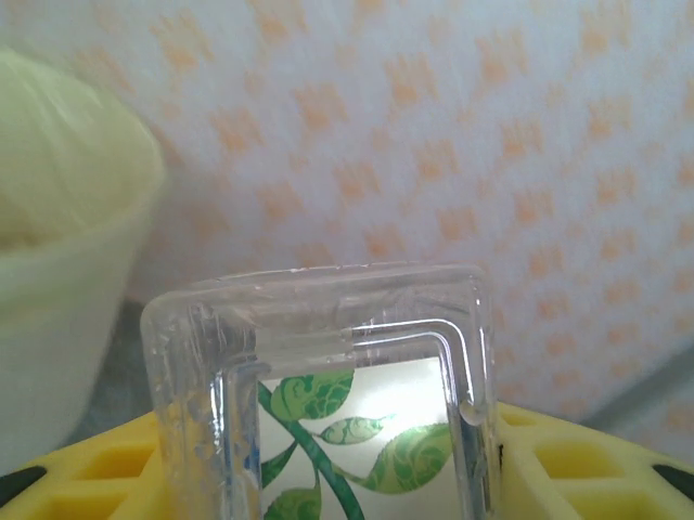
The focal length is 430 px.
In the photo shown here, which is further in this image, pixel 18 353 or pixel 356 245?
pixel 356 245

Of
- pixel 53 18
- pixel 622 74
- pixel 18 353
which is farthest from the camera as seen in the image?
pixel 622 74

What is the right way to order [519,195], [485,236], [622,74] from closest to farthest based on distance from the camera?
[622,74] < [519,195] < [485,236]

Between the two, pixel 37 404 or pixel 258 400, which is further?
pixel 37 404

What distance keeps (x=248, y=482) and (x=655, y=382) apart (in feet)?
2.837

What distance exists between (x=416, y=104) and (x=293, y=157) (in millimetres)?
145

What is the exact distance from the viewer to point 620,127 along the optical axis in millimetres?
462

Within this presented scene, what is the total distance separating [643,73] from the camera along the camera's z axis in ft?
1.404

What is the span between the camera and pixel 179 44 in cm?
40.4

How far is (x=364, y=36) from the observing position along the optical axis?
40.3 centimetres

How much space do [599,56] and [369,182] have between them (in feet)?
0.857

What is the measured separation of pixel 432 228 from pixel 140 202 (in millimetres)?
356

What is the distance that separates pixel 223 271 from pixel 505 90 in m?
0.401

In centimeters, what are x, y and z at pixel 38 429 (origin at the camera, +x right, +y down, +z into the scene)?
(-25.4, 14.1, 35.3)

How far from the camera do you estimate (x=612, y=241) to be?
0.556 metres

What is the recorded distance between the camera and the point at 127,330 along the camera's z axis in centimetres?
54.6

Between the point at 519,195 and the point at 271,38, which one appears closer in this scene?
the point at 271,38

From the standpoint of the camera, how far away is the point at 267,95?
17.12 inches

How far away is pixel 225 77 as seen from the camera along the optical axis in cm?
42.3

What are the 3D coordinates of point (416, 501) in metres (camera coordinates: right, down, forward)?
(0.012, 0.038, 0.067)

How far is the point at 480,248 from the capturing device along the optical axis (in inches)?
22.02

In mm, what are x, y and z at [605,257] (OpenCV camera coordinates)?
(357, -5, 572)

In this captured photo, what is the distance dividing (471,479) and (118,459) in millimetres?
58
